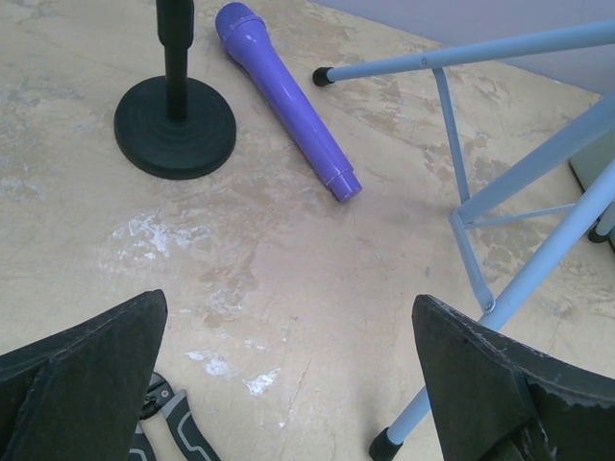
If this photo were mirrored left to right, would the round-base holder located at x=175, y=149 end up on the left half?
No.
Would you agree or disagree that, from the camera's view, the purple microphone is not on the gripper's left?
Disagree.
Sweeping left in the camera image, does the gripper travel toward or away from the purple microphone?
Toward.
